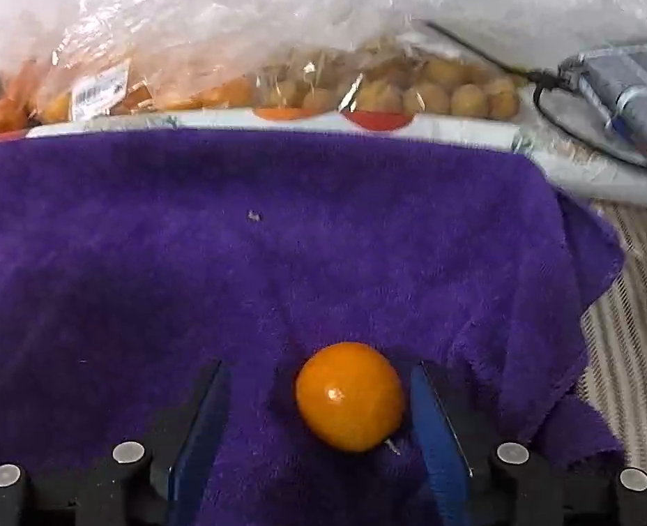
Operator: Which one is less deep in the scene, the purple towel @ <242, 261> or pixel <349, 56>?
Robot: the purple towel @ <242, 261>
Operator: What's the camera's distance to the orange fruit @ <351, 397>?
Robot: about 11.3cm
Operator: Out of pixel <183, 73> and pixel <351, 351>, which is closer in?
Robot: pixel <351, 351>
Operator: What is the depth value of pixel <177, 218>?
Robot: about 19.8cm
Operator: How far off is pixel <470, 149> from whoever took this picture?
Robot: about 16.4cm
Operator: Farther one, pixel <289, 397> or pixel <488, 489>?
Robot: pixel <289, 397>
